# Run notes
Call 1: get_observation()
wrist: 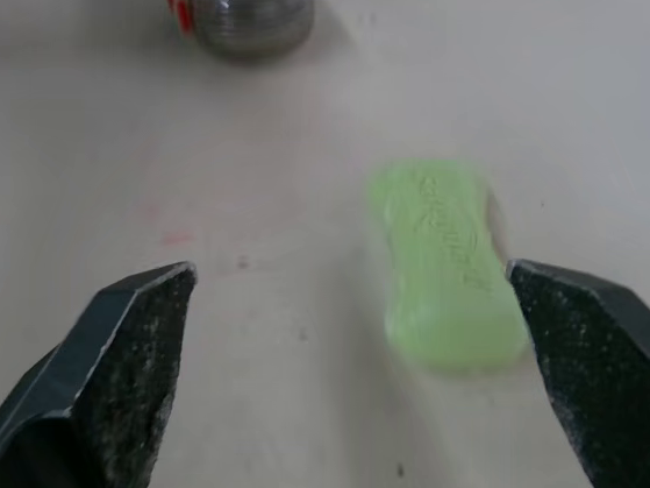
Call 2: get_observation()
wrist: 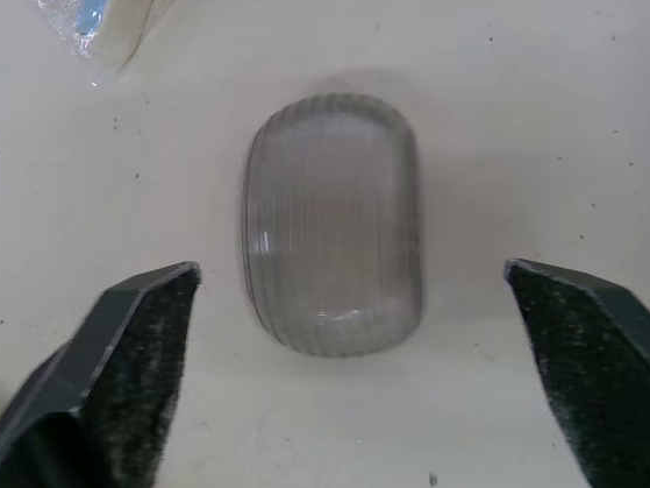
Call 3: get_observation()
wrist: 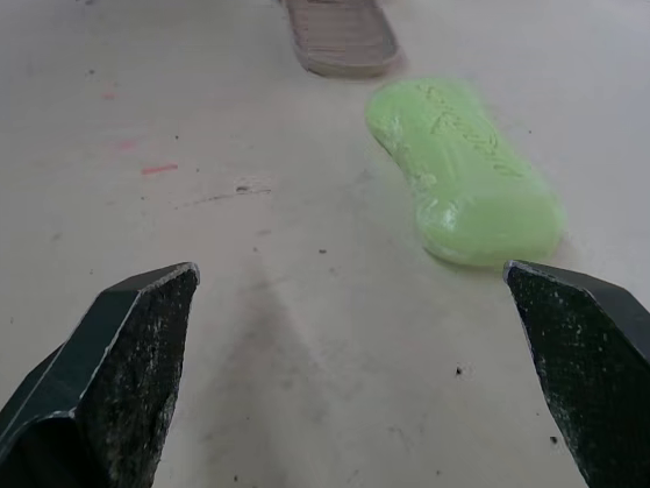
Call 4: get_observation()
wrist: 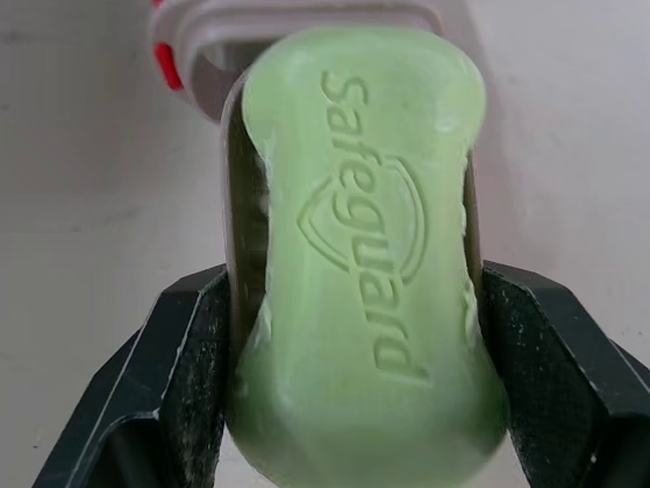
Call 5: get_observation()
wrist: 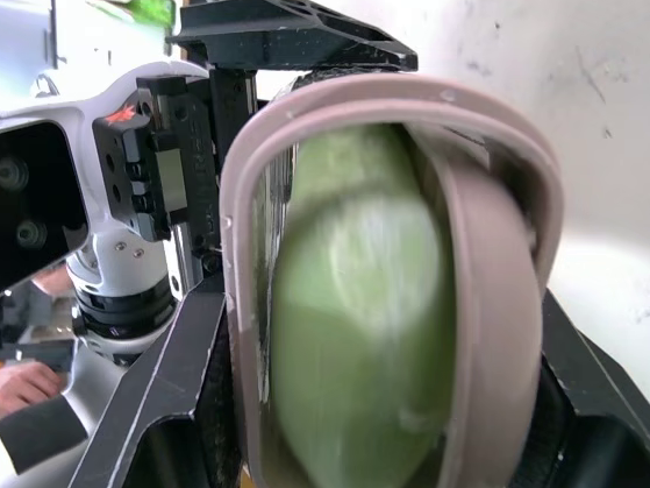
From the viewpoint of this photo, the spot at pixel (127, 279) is 10 inches away.
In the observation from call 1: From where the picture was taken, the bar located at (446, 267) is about 6 inches away.
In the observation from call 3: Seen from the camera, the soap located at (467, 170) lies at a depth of 6 inches.
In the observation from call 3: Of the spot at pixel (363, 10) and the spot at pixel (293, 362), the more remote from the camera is the spot at pixel (363, 10).
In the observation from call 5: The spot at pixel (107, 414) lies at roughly 2 inches from the camera.
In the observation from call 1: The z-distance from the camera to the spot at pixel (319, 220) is 7 inches.
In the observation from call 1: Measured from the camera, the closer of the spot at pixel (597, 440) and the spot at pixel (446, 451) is the spot at pixel (597, 440).
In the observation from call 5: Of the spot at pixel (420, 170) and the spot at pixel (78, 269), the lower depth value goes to the spot at pixel (420, 170).
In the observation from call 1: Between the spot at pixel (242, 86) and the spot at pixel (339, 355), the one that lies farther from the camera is the spot at pixel (242, 86).
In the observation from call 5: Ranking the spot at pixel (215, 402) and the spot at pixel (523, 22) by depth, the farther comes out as the spot at pixel (523, 22).
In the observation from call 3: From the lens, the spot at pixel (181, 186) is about 6 inches away.
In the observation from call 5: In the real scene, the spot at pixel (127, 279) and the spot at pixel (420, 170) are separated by 9 inches, point to point.
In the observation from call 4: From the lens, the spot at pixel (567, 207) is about 6 inches away.
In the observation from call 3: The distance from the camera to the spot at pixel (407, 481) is 4 inches.
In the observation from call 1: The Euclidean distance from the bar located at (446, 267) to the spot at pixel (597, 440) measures 4 inches.
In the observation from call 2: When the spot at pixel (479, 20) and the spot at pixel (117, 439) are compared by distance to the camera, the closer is the spot at pixel (117, 439).
